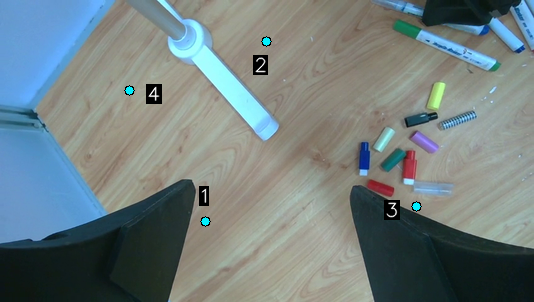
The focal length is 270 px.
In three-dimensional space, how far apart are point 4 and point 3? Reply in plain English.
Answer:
Measured point to point, point 4 and point 3 are 45.3 cm apart.
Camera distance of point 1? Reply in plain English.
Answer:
The distance from the camera to point 1 comes out to 40.4 cm.
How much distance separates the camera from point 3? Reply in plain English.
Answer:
The camera sees point 3 at a depth of 32.5 cm.
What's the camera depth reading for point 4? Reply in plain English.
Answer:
Point 4 has a depth from the camera of 44.0 cm.
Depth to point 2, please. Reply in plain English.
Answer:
Point 2 sits 37.6 cm from the camera.
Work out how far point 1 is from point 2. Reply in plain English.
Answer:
The segment joining point 1 and point 2 has a length of 27.4 cm.
